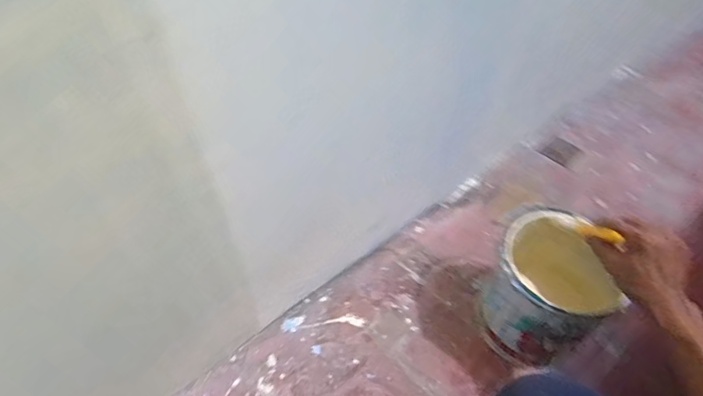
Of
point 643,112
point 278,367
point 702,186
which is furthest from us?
point 643,112

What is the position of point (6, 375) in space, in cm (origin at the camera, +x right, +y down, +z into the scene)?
(-40.0, 20.7, 52.7)

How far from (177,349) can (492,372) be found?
0.490m

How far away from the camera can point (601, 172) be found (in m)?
1.052

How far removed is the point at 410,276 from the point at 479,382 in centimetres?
21.5

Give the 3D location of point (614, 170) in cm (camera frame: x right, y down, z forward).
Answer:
(58.2, -6.1, 105.6)

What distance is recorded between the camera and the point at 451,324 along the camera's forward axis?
0.802m

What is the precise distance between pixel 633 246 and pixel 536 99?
2.037 feet

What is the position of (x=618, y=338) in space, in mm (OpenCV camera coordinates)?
(427, 225, 758)

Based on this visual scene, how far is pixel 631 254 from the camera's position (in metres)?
0.551

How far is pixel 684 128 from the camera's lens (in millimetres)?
1151

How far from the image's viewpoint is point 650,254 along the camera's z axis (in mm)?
538

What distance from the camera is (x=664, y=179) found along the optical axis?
1.061m

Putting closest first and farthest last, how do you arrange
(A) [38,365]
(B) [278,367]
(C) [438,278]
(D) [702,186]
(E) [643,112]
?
(A) [38,365] < (B) [278,367] < (C) [438,278] < (D) [702,186] < (E) [643,112]

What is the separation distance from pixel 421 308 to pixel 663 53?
1023mm

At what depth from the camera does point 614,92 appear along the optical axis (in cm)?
121.3

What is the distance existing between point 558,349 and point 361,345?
29.8cm

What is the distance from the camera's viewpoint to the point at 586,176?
1039 mm

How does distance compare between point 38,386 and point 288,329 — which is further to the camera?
point 288,329

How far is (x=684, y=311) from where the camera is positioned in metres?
0.524

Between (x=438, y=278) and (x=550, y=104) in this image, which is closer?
(x=438, y=278)

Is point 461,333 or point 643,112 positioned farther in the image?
point 643,112

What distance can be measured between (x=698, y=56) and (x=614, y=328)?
0.962m
